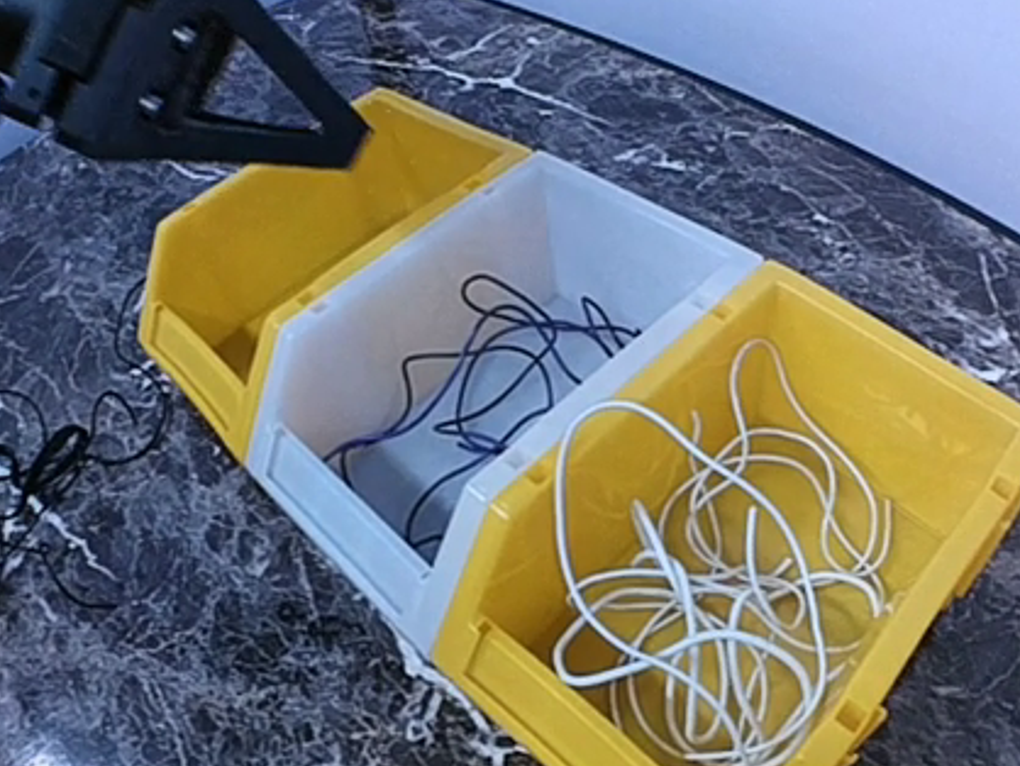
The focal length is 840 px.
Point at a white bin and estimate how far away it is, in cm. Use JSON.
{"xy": [550, 228], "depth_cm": 36.9}
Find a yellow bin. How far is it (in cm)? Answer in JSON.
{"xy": [262, 245], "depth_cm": 40.9}
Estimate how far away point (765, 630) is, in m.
0.280
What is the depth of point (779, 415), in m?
0.310
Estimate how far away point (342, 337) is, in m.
0.322
